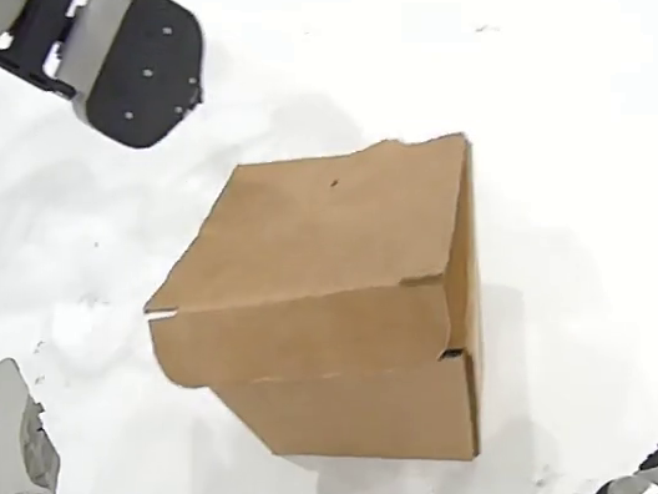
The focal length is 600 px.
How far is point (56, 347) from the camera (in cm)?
30.9
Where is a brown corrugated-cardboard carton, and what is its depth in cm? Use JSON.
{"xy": [323, 298], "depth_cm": 14.5}
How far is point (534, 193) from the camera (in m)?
0.273
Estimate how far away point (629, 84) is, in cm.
28.9
